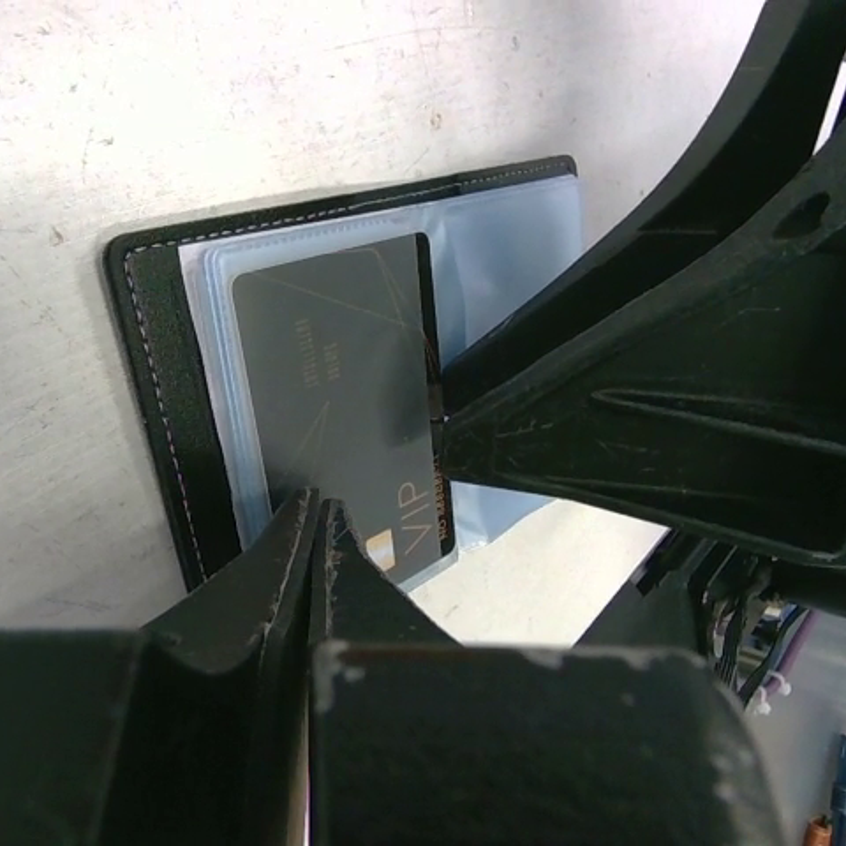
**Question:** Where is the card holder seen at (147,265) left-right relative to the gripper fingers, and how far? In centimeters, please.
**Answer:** 3.1 cm to the left

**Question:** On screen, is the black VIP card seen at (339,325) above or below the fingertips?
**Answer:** above

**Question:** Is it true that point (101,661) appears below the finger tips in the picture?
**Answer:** yes

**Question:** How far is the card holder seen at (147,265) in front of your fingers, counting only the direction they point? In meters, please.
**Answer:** 0.021 m

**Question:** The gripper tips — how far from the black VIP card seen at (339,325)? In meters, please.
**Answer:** 0.040 m

